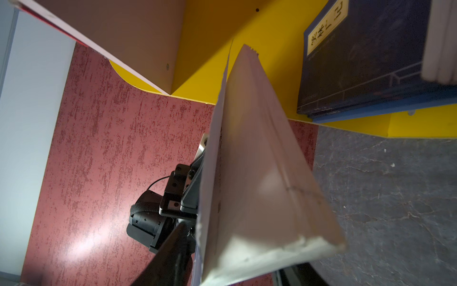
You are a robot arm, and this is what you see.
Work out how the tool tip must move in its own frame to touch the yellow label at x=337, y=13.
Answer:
Right by 5.5 inches, up by 5.0 inches, forward by 6.9 inches.
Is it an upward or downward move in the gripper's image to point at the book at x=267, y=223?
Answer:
Up.
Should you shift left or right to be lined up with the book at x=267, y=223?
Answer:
Right.
